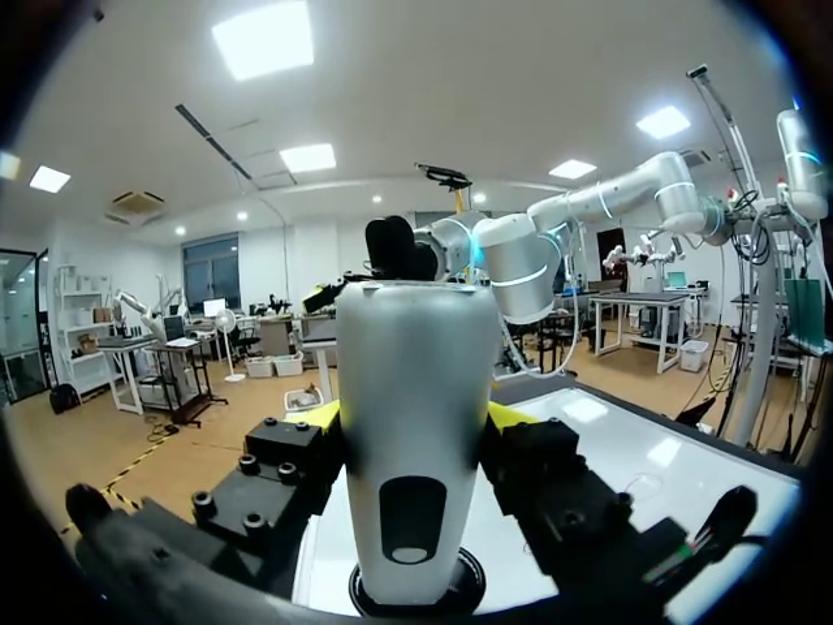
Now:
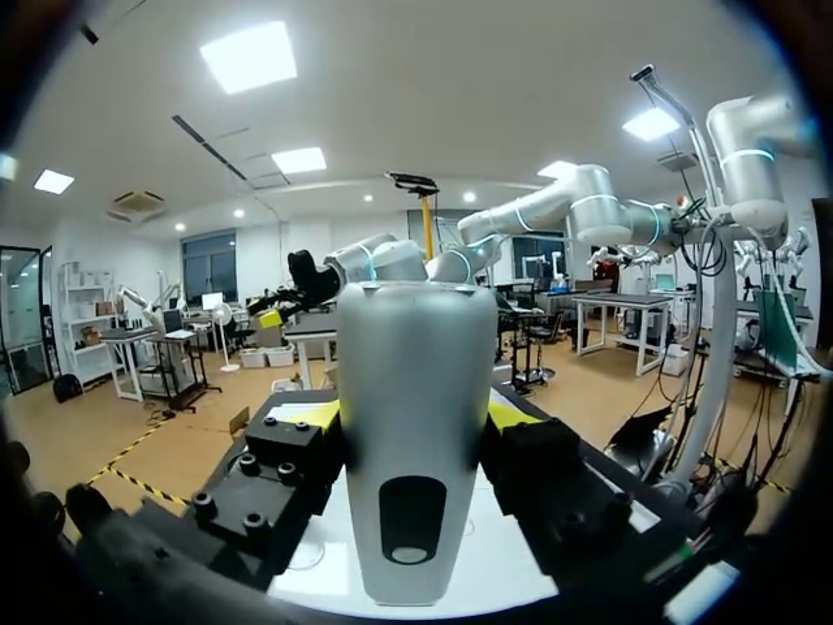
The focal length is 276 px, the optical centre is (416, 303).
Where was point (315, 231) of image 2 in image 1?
[321, 234]
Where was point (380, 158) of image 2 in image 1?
[392, 154]
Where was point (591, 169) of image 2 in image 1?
[671, 156]
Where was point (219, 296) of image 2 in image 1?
[221, 302]
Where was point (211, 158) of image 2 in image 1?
[215, 154]
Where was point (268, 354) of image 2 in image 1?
[276, 363]
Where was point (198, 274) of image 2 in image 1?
[199, 280]
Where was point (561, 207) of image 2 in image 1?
[644, 194]
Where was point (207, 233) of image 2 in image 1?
[209, 237]
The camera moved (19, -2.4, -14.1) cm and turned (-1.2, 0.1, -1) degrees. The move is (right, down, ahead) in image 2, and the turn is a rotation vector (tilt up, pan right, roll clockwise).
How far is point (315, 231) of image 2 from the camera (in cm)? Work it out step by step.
In image 1: (321, 234)
Lens distortion: small
Without the rotation = (321, 234) rotated by (1.2, -0.1, 1) degrees = (321, 226)
Shift in x = 321 - 315 = 6 px, too small to triangulate
Depth by eye ≈ 488.1 cm
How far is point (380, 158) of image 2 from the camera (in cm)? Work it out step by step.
In image 1: (392, 154)
Lens distortion: too large to triangulate
Depth by eye ≈ 310.2 cm
